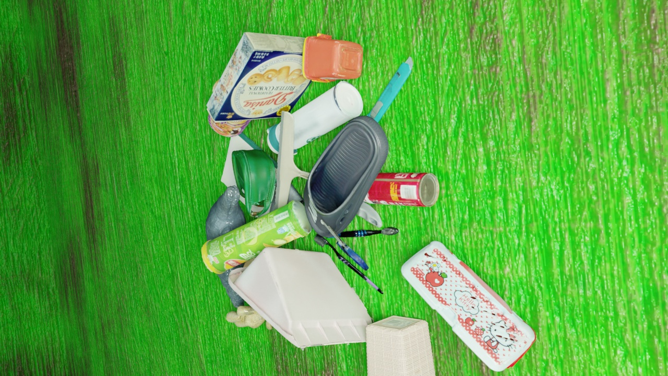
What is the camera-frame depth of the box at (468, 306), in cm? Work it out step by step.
Edges: (415, 253), (520, 357)
True size across the view ≈ 21.5 cm
Apparent size = √((520 - 415)² + (357 - 253)²) = 148 px
Focal length ≈ 480 px
Distance = focal length × true size / apparent size = 480 × 21.5 / 148 = 69.7 cm
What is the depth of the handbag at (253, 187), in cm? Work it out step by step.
Edges: (249, 150), (261, 215)
True size across the view ≈ 13.7 cm
Apparent size = √((261 - 249)² + (215 - 150)²) = 66 px
Distance = focal length × true size / apparent size = 480 × 13.7 / 66 = 99.6 cm
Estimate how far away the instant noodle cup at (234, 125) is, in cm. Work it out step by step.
Edges: (212, 88), (244, 129)
True size across the view ≈ 11.4 cm
Apparent size = √((244 - 212)² + (129 - 88)²) = 52 px
Distance = focal length × true size / apparent size = 480 × 11.4 / 52 = 105.2 cm
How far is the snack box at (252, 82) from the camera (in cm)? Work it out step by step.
Edges: (216, 83), (310, 83)
True size across the view ≈ 17.5 cm
Apparent size = 310 - 216 = 94 px
Distance = focal length × true size / apparent size = 480 × 17.5 / 94 = 89.4 cm
